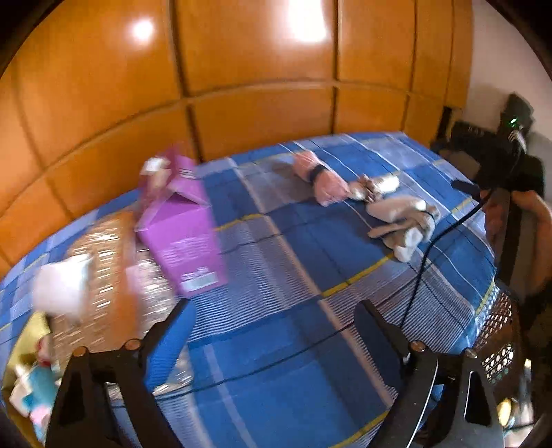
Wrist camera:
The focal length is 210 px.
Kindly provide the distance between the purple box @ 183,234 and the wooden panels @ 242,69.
About 398 millimeters.

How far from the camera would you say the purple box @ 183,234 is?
About 168 millimeters.

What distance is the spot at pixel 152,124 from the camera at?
About 340 millimeters.

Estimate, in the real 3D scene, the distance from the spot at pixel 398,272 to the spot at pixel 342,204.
About 149 millimeters.

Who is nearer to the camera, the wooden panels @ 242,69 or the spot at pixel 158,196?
The spot at pixel 158,196.

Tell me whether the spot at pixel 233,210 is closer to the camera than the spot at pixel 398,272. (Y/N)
N.

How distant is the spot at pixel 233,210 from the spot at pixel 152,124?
About 267 millimeters.

